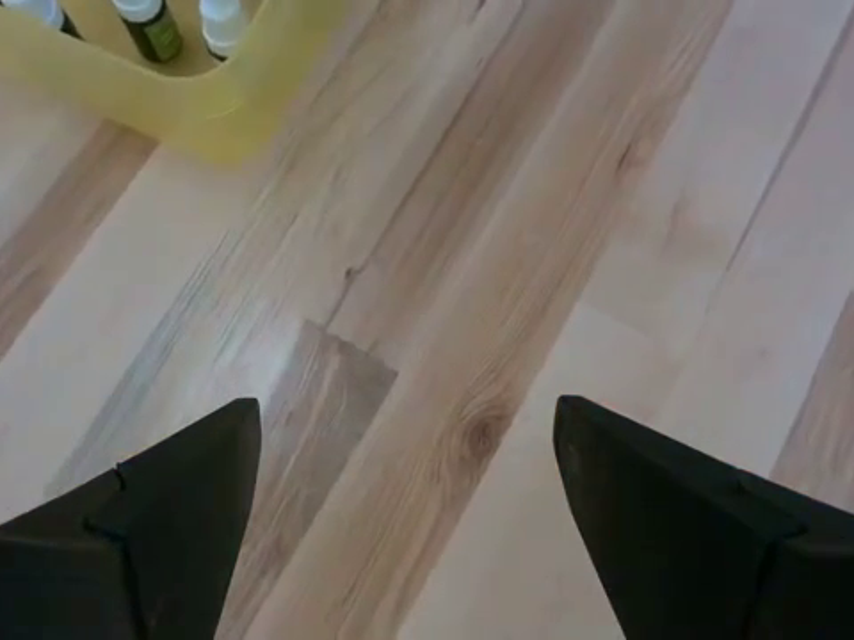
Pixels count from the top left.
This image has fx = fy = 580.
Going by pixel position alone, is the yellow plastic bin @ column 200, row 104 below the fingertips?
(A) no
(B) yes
(A)
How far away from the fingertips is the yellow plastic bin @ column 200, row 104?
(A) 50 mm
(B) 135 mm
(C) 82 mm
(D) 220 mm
(B)
